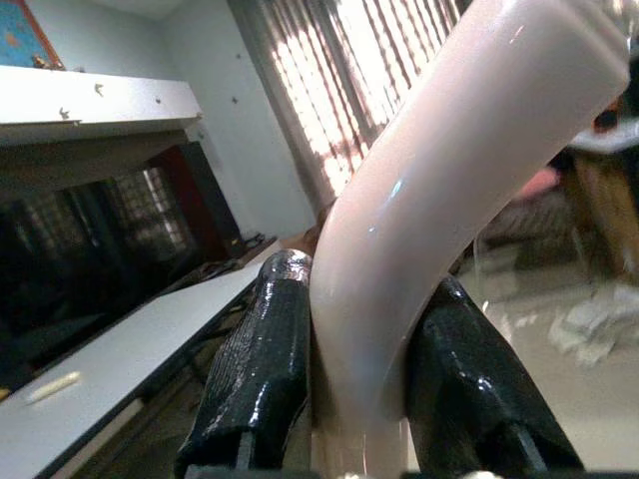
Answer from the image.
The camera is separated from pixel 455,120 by 6.1 centimeters.
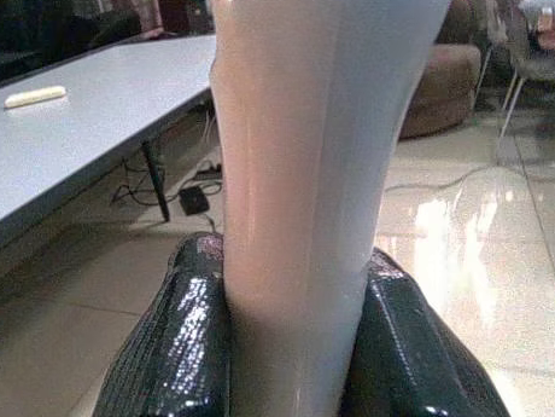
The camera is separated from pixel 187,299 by 6.9 centimeters.
